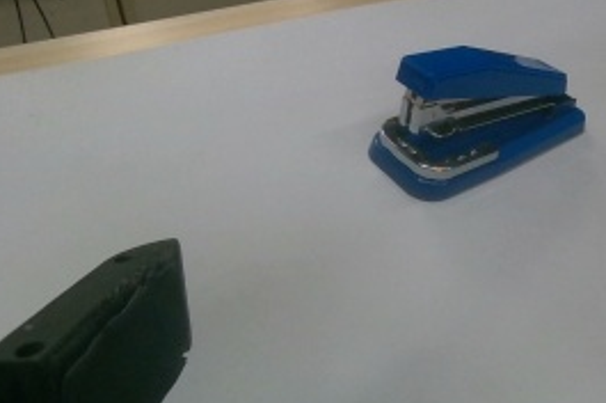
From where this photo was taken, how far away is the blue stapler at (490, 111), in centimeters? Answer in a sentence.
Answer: The distance between the lens and the blue stapler at (490, 111) is 26.7 cm.
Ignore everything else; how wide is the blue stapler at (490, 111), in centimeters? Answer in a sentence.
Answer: The real-world width of the blue stapler at (490, 111) is close to 7.2 cm.
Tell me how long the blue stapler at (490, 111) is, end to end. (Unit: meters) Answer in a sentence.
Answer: In the real world, the longest dimension of the blue stapler at (490, 111) is about 0.110 m.
